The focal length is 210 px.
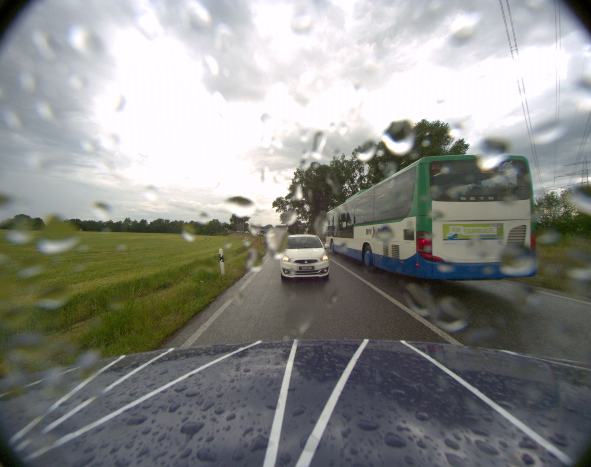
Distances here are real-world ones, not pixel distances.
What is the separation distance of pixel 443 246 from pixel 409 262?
114 cm

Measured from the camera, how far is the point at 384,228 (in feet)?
19.8

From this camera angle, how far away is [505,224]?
306 cm

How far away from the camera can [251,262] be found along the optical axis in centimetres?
1090

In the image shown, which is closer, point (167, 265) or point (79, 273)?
point (79, 273)

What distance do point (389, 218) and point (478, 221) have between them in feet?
9.97

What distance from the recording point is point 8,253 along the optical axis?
2043 centimetres

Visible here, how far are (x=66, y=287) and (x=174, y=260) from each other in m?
7.93

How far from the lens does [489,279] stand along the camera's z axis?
3.09 meters

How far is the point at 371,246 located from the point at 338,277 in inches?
64.9

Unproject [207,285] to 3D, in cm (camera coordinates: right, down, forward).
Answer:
(-258, 142, 598)

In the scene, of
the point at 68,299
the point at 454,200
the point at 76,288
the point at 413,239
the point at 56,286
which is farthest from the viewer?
the point at 56,286

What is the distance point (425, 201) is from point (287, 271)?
13.1 feet

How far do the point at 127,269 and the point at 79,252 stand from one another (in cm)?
1521

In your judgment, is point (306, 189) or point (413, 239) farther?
point (306, 189)

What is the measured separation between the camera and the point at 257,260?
12.2 m

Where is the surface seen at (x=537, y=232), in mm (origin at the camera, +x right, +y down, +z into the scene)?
(3619, -51, 3112)

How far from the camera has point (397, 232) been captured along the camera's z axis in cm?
529

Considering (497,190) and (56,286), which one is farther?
(56,286)

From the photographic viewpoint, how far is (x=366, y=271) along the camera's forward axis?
28.6 feet

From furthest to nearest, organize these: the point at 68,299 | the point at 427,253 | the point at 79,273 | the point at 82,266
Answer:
1. the point at 82,266
2. the point at 79,273
3. the point at 68,299
4. the point at 427,253

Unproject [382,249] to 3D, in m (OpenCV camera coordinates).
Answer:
(2.57, 0.41, 6.24)

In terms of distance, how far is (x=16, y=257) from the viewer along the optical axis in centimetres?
1665
